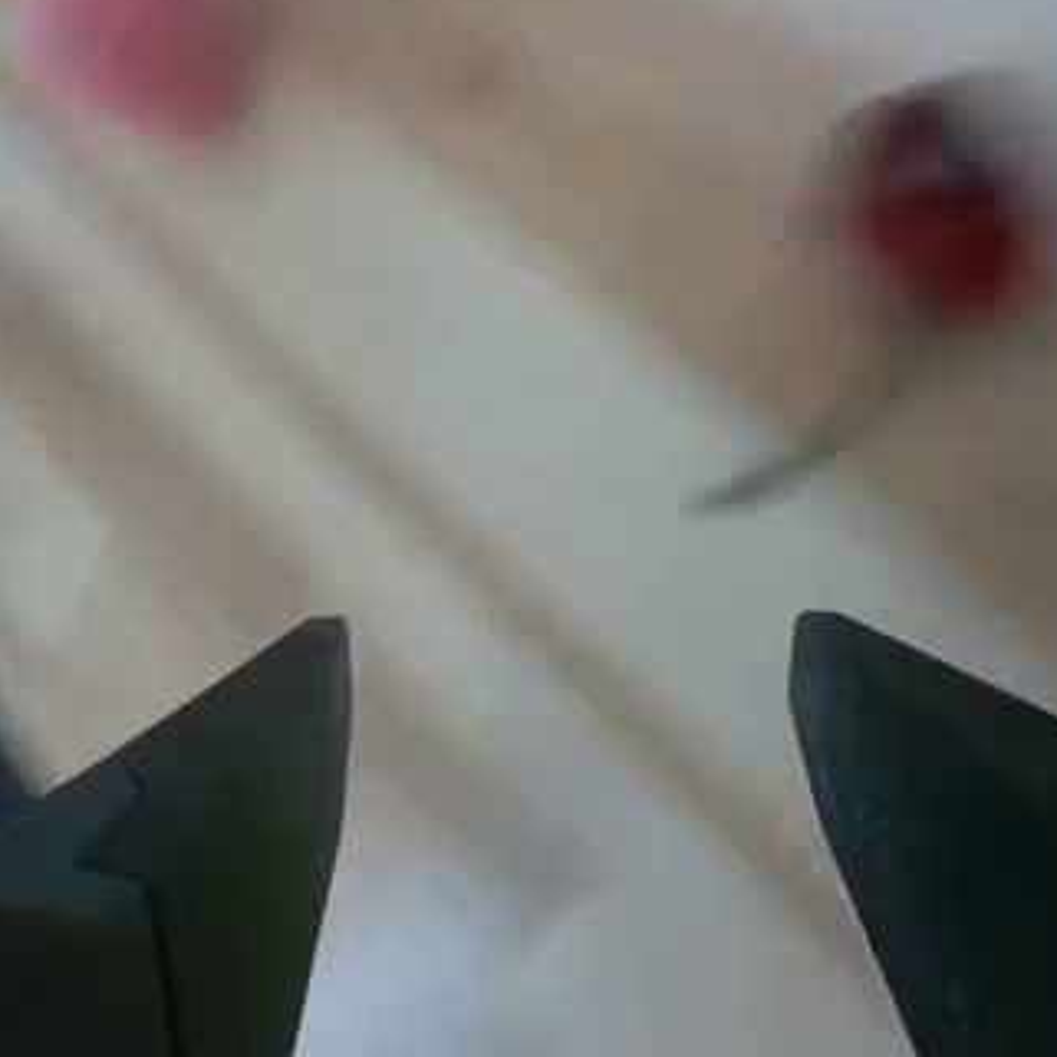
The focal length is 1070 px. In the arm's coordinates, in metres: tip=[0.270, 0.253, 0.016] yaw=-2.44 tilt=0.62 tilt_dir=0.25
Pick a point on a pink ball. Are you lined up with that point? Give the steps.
Pink ball: at (133, 37)
Going straight down, the gripper lands at: (684, 597)
Gap right in the image ~ -0.072 m
Gap up in the image ~ 0.074 m
Image right, in the arm's axes = (cos(yaw), sin(yaw)) = (cos(-2.44), sin(-2.44)) = (-0.764, -0.645)
Image up, in the arm's axes = (-sin(yaw), cos(yaw)) = (0.645, -0.764)
Move = gap right * image right + gap up * image up = -0.072 * (-0.764, -0.645) + 0.074 * (0.645, -0.764) = (0.103, -0.010) m
Goal = tip + move = (0.270, 0.253) + (0.103, -0.010) = (0.373, 0.243) m
Distance to move = sqrt(0.103**2 + (-0.010)**2) = 0.103 m
Lined up (within 0.02 m)? 0.103 >= 0.02, so no
